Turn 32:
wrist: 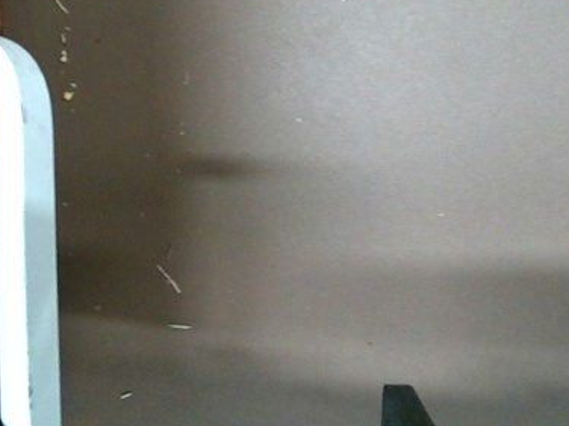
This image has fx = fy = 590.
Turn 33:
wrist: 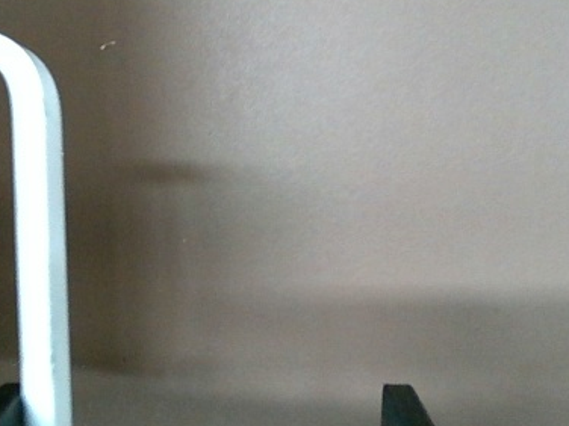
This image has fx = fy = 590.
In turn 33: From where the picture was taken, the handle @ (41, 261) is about 13 cm away.
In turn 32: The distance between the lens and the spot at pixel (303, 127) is 25 cm.
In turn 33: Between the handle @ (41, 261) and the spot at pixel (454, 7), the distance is 20 cm.
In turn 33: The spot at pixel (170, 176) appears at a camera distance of 27 cm.
